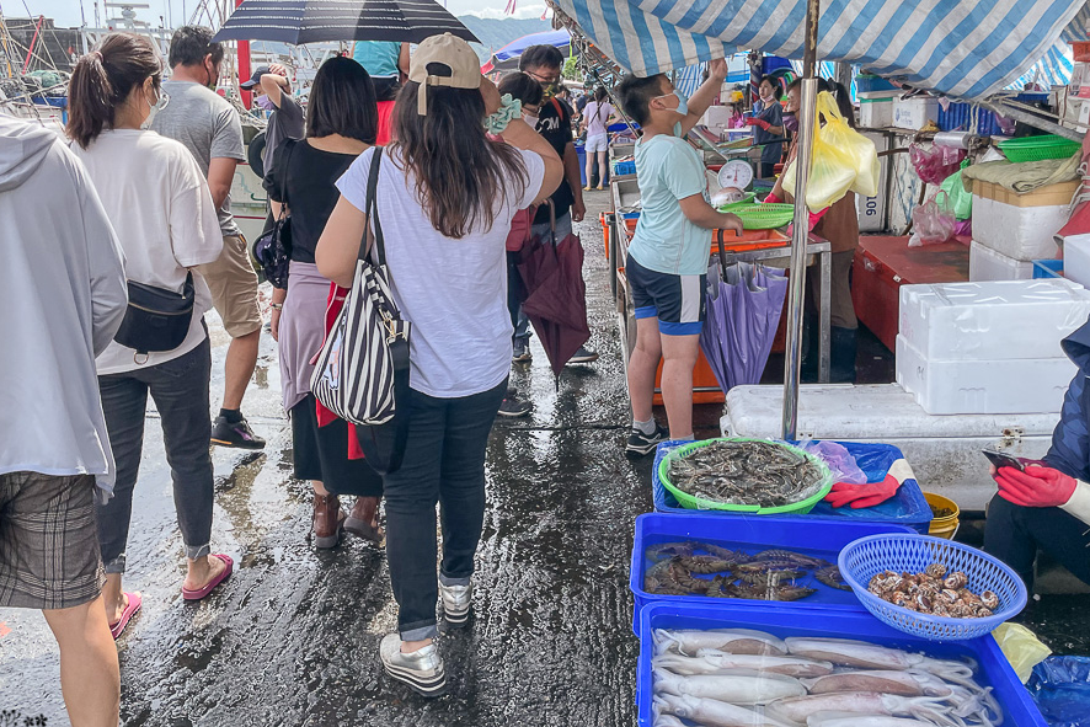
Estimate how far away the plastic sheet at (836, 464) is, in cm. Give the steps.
Opposite edges: (802, 443), (867, 482)
Real span ≈ 25.5 cm
Apparent span = √((867 − 802)² + (482 − 443)²) = 76 px
Focal length ≈ 900 px
Distance = focal length × real span ÷ apparent span = 900 × 25.5 ÷ 76 = 302.0 cm
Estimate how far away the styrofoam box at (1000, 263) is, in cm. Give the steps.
Opposite edges: (968, 262), (1032, 262)
Real span ≈ 34.9 cm
Apparent span = 1032 − 968 = 64 px
Distance = focal length × real span ÷ apparent span = 900 × 34.9 ÷ 64 = 490.8 cm
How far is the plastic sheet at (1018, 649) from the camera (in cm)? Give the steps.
Opposite edges: (994, 629), (1027, 681)
Real span ≈ 16.3 cm
Apparent span = √((1027 − 994)² + (681 − 629)²) = 62 px
Distance = focal length × real span ÷ apparent span = 900 × 16.3 ÷ 62 = 236.6 cm
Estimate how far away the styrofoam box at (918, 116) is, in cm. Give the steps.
Opposite edges: (892, 113), (937, 113)
Real span ≈ 37.8 cm
Apparent span = 937 − 892 = 45 px
Distance = focal length × real span ÷ apparent span = 900 × 37.8 ÷ 45 = 756.0 cm
